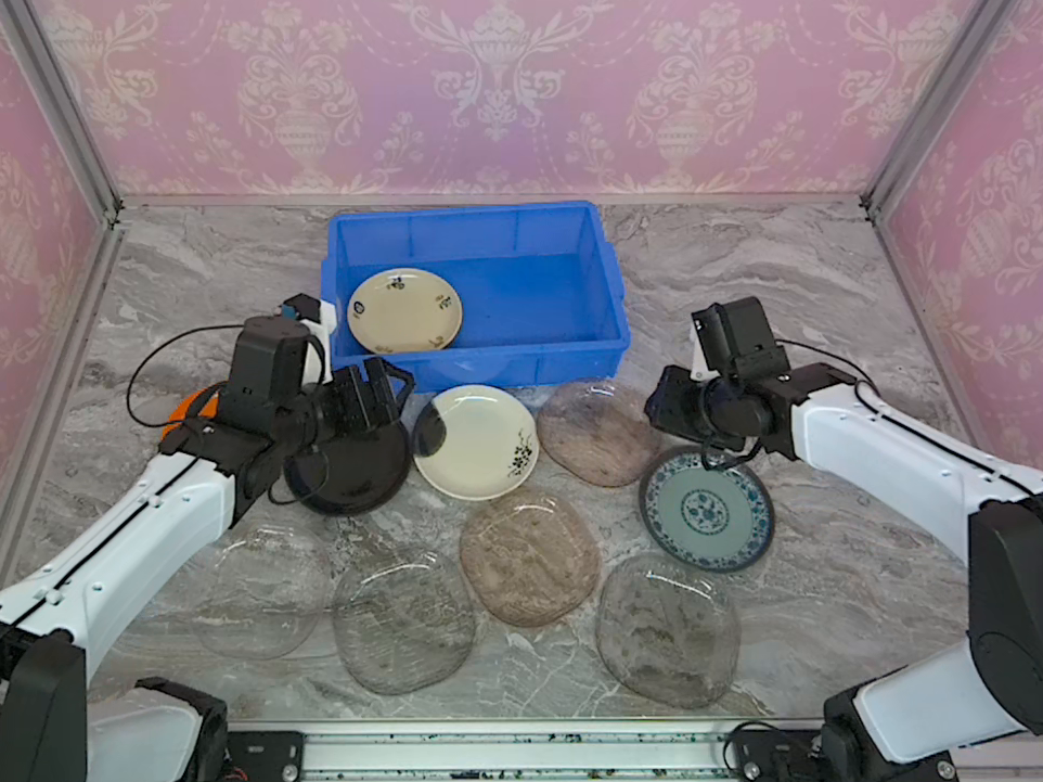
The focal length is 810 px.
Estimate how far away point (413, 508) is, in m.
0.928
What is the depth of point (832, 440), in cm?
61.2
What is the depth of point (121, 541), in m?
0.514
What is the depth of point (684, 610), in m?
0.851
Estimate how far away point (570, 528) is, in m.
0.898
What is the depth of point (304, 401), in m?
0.735
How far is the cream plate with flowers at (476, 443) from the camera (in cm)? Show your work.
Physical size ≈ 15.3 cm
Edge pixels: (412, 443), (539, 443)
Size in the image = 539 - 412 = 127 px
Distance from the camera = focal length * physical size / size in the image = 810 * 15.3 / 127 = 97.6 cm
